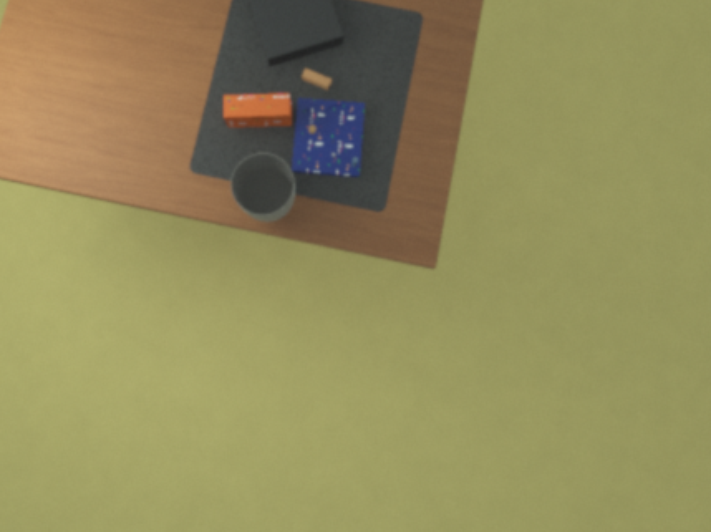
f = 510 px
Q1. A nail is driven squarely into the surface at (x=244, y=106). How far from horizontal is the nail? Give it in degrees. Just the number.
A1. 89

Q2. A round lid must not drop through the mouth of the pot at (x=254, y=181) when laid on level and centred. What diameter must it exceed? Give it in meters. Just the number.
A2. 0.106

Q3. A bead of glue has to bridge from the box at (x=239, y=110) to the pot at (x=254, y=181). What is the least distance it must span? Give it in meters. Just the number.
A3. 0.079

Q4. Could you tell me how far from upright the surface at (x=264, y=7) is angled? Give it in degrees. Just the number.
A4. 90

